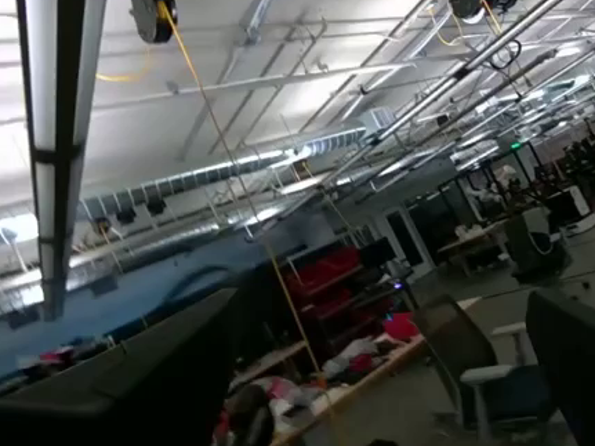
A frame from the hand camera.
How far off is point <245, 361> from whoever took this picture (metres)? A rough figure will do.

4.9

Where along the depth axis is point <320, 329>, counting from the camera (metres)? A rough figure will do.

5.0

Under 3.4 m from the camera, point <534, 247>? Answer yes or no.

No

Depth estimate for point <472, 188>, please. Answer in metres. A rough figure will do.

5.4

Estimate the real-world distance between point <135, 188> and point <341, 171>. Answer in metres. A rough figure will do.

2.6

